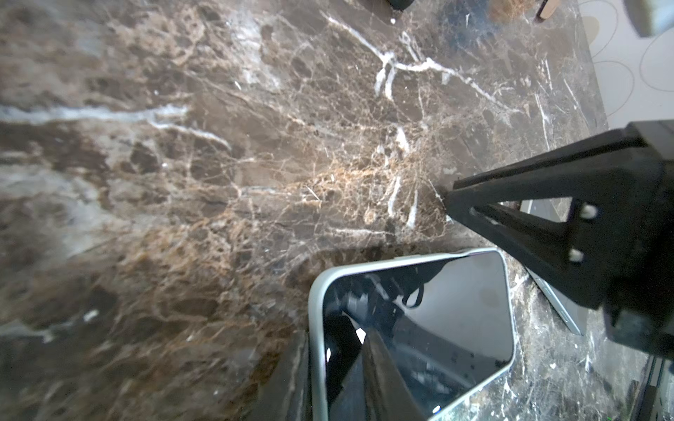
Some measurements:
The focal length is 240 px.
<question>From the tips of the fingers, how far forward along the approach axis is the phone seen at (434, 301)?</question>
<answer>approximately 2.9 cm</answer>
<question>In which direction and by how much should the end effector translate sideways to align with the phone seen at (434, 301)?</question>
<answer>5.4 cm right</answer>
